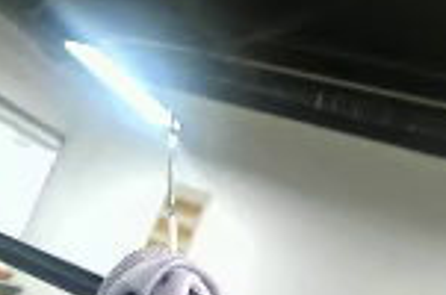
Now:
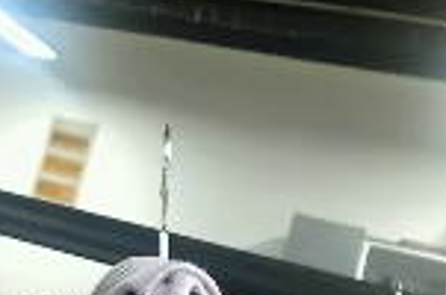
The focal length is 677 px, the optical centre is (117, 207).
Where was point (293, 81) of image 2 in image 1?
[411, 172]
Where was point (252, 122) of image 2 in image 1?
[365, 208]
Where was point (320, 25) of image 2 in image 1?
[443, 122]
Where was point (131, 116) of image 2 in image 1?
[245, 190]
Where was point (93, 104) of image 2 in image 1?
[209, 174]
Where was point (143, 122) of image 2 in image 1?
[256, 196]
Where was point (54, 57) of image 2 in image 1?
[178, 126]
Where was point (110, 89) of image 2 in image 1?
[228, 162]
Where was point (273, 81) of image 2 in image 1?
[390, 170]
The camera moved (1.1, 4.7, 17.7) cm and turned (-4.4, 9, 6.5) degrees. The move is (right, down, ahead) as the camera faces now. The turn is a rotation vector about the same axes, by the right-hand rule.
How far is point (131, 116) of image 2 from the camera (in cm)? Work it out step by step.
Match in image 1: (245, 190)
Lens distortion: small
With the camera's turn undone = (245, 190) rotated by (4.4, -9, -6.5) degrees = (132, 130)
Parallax in y = 130 − 116 = 14 px
Pixels from centre = 130 − 207 = -77 px
Depth = (focal length × move down − pixels from centre × move ahead) ÷ parallax = (677 × 4.7 − (-77) × 17.7) ÷ 14 = (3181.9 − (-1362.9)) ÷ 14 = 4544.8 ÷ 14 = 324.6 cm
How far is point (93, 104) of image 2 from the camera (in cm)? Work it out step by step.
Match in image 1: (209, 174)
Lens distortion: small
With the camera's turn undone = (209, 174) rotated by (4.4, -9, -6.5) degrees = (95, 118)
Parallax in y = 118 − 104 = 14 px
Pixels from centre = 118 − 207 = -89 px
Depth = (focal length × move down − pixels from centre × move ahead) ÷ parallax = (677 × 4.7 − (-89) × 17.7) ÷ 14 = (3181.9 − (-1575.3)) ÷ 14 = 4757.2 ÷ 14 = 339.8 cm
